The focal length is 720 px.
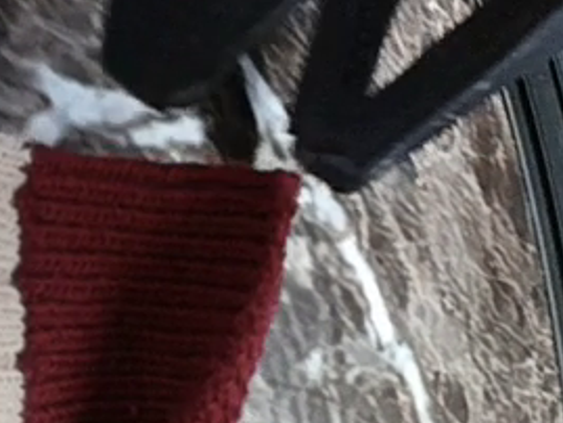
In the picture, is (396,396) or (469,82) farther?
(396,396)

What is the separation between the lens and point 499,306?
18.0 cm

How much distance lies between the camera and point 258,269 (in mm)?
99

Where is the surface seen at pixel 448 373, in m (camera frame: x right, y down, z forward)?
(0.039, 0.037, 0.161)

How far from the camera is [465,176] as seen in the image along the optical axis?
0.177m

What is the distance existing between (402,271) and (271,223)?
0.060m

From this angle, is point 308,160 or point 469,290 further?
point 469,290

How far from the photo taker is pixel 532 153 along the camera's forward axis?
0.677 feet

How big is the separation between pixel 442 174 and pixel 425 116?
64 millimetres

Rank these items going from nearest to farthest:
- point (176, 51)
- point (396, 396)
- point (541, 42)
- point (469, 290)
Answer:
point (176, 51) < point (541, 42) < point (396, 396) < point (469, 290)

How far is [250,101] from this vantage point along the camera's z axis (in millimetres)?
129

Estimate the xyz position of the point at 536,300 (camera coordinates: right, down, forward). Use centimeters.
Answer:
(7.3, 2.5, 19.6)

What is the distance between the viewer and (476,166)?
18.1 cm

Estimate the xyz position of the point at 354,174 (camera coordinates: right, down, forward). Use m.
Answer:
(0.012, -0.006, 0.113)

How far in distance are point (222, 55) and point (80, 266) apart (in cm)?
3.5

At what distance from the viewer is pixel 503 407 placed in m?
0.177

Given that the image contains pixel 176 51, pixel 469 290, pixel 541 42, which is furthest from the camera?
pixel 469 290

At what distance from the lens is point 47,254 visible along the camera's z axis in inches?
3.50

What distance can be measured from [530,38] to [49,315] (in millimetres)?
78

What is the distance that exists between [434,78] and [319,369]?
5.7 centimetres

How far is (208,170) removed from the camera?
102 mm

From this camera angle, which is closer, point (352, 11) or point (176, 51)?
point (176, 51)
